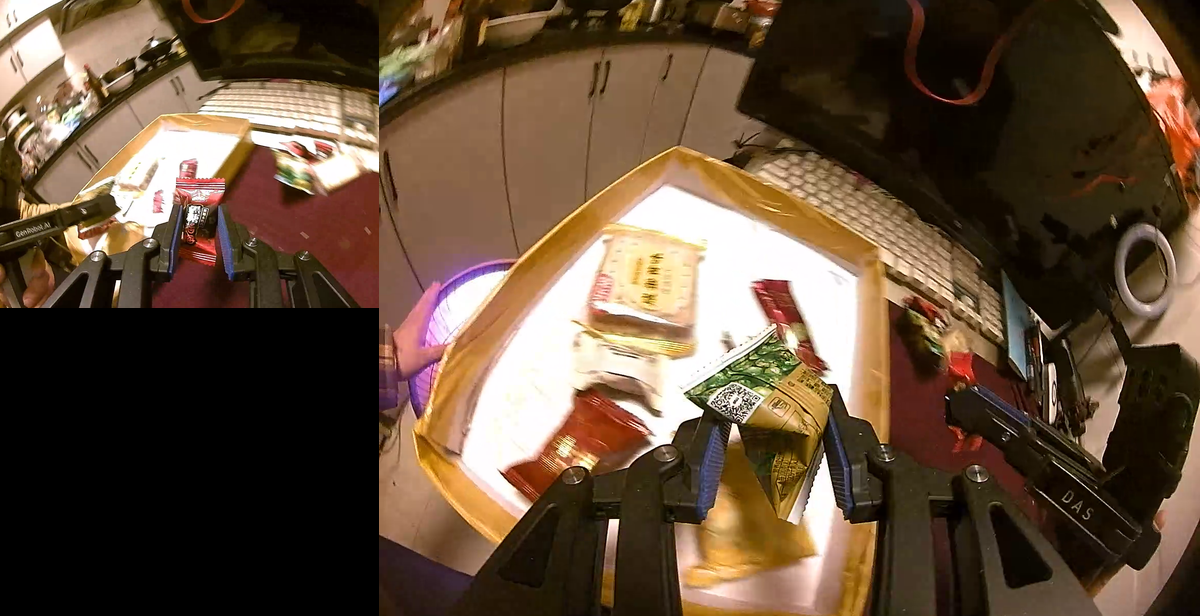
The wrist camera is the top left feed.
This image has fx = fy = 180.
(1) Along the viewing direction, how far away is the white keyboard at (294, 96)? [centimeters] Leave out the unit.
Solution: 26.8
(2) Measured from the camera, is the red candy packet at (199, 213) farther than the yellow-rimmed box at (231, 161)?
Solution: No.
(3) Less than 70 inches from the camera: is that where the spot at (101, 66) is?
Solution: Yes.
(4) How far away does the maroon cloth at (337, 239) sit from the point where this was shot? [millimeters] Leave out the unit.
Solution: 116
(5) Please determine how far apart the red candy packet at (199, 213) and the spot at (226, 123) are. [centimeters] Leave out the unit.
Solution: 21.1
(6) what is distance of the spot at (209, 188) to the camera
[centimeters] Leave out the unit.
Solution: 12.7
